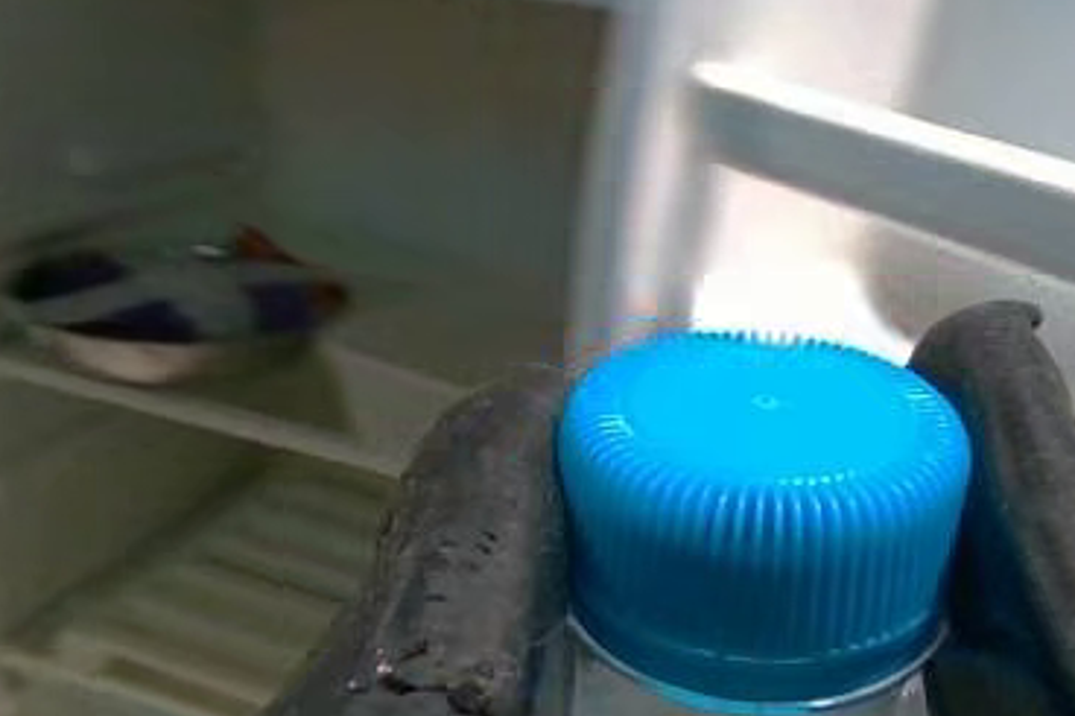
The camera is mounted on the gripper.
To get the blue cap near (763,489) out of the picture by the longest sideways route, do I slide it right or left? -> left
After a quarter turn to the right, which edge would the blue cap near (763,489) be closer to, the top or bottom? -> bottom
